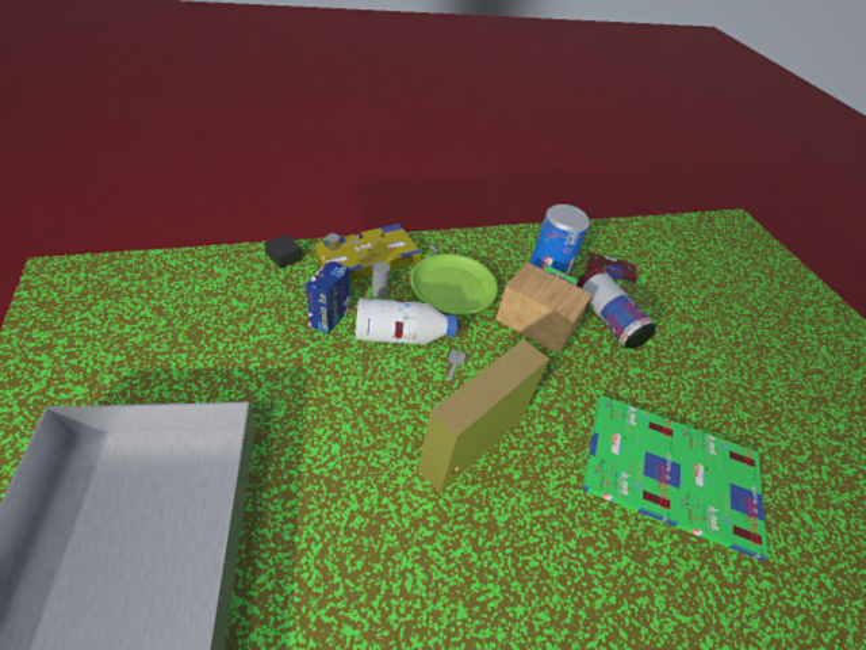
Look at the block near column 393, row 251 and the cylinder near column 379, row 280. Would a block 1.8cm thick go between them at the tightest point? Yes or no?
yes

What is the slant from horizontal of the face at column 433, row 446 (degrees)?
approximately 90°

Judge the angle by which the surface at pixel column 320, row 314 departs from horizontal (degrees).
approximately 90°

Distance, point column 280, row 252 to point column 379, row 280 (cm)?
approximately 16.4cm

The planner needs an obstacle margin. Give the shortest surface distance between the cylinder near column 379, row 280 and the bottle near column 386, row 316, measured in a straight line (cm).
approximately 4.5cm

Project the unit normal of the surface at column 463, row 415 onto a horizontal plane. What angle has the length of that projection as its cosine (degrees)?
approximately 90°

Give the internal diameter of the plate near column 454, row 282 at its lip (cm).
approximately 13.0cm

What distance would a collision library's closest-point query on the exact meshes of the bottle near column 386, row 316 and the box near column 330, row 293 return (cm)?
approximately 2.1cm

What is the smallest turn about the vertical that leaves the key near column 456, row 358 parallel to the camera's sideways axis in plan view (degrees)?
approximately 72°

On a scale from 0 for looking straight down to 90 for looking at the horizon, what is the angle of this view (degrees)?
approximately 43°

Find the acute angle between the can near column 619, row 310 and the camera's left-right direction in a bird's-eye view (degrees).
approximately 66°

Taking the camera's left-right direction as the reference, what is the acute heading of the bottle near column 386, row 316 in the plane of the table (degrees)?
approximately 0°

